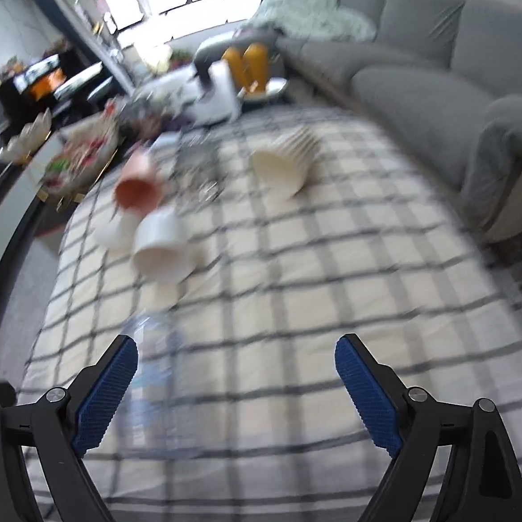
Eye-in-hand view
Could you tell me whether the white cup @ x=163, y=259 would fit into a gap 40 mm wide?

No

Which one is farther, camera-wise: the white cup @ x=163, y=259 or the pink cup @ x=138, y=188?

pink cup

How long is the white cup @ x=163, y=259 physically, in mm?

83

